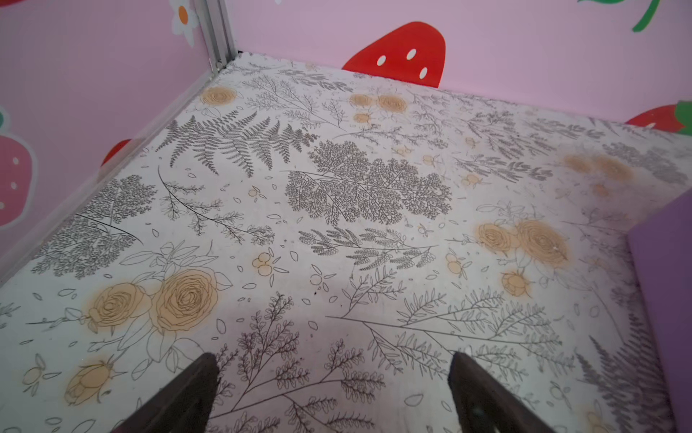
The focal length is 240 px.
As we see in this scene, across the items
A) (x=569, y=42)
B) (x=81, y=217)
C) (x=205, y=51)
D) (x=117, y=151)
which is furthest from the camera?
(x=205, y=51)

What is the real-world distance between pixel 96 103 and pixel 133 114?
42 millimetres

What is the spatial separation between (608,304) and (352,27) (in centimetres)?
41.3

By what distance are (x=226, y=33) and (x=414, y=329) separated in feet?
1.534

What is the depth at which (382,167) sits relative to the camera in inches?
9.63

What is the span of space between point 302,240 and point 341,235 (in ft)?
0.103

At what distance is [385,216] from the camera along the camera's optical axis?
20.9cm

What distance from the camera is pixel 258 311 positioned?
0.157 meters

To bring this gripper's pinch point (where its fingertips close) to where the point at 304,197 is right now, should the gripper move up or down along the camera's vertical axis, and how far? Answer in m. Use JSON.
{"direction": "up", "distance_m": 0.075}

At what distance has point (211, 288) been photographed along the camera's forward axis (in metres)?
0.163

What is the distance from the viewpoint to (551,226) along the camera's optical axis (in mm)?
218

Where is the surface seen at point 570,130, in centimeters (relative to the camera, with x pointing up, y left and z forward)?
(11.7, -30.5, 31.4)

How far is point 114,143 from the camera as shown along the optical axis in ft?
0.902

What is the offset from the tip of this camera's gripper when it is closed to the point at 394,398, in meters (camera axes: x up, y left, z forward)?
(-0.039, -0.034, 0.042)

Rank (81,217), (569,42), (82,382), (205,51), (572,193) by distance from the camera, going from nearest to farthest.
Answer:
(82,382), (81,217), (572,193), (569,42), (205,51)

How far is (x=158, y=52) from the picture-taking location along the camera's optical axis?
1.007 ft

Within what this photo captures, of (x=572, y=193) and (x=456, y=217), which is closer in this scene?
(x=456, y=217)

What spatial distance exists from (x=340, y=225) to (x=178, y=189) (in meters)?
0.142

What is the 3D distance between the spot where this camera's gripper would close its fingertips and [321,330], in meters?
0.061

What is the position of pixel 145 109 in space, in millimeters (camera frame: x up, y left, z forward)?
(138, 238, 302)

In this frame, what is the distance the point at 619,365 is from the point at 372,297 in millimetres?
163

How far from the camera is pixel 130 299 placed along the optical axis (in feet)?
0.509

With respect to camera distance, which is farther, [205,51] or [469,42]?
[205,51]

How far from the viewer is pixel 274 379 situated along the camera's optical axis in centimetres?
13.7

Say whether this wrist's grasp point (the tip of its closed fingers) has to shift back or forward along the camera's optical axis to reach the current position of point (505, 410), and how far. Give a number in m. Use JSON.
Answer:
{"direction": "back", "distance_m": 0.029}

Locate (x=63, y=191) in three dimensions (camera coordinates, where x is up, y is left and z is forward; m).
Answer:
(0.033, 0.264, 0.234)

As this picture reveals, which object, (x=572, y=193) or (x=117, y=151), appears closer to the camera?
(x=572, y=193)
